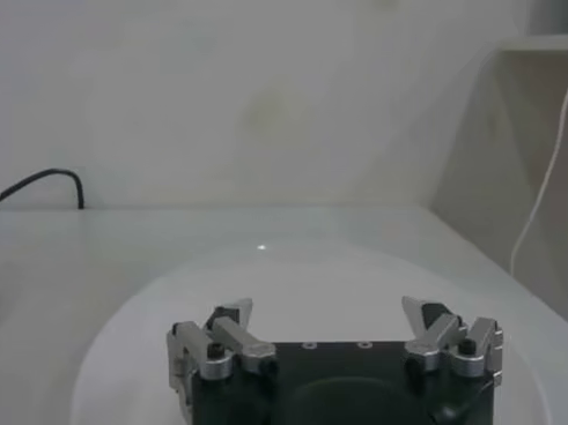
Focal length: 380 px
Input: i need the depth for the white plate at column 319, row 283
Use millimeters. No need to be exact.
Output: 390 millimeters.
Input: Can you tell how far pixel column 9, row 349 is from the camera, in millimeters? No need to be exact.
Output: Close to 309 millimeters.
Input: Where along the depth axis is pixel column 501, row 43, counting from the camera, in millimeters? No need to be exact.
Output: I'd estimate 567 millimeters.
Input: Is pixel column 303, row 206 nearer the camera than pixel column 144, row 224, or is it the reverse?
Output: Pixel column 144, row 224, it seems.
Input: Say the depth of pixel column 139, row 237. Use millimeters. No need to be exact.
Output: The depth is 490 millimeters.
